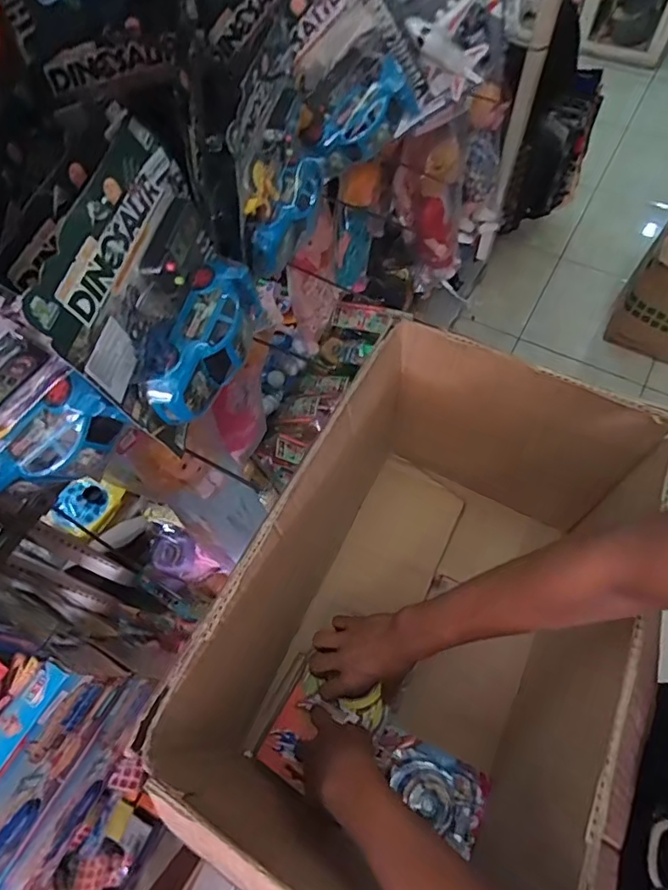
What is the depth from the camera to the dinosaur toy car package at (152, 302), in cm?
43.7
